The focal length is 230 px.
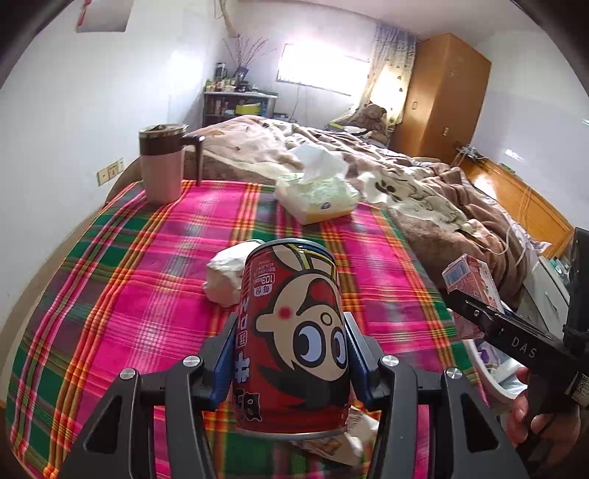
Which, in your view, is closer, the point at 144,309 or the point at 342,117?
the point at 144,309

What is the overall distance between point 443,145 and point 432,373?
2322 millimetres

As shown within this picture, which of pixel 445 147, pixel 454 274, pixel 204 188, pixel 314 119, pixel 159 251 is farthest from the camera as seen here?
pixel 314 119

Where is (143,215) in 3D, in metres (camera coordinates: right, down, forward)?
(-0.243, -0.071, 0.310)

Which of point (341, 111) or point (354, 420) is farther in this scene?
point (341, 111)

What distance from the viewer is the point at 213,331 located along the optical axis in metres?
0.202

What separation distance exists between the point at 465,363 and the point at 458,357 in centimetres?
1.7

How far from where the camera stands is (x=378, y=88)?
1.876 metres

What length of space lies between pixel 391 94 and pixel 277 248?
2819mm

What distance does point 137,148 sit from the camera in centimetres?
115.3

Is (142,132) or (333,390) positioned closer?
(333,390)

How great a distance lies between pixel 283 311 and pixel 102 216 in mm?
387

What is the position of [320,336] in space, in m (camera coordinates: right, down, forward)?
(0.011, 0.031, 0.085)

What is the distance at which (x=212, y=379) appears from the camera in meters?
0.070

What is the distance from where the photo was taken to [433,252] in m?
0.591

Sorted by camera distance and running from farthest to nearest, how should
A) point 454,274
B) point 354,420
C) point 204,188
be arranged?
point 204,188 → point 454,274 → point 354,420

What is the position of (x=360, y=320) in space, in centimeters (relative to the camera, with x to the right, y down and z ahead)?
(7.9, 7.1, 24.7)

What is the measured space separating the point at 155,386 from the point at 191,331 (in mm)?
145

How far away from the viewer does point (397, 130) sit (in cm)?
214.0

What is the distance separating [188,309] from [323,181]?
29.8cm

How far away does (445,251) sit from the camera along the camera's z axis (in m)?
0.595

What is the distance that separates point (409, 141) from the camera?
1.868 m

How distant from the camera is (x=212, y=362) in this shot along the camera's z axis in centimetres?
7.7
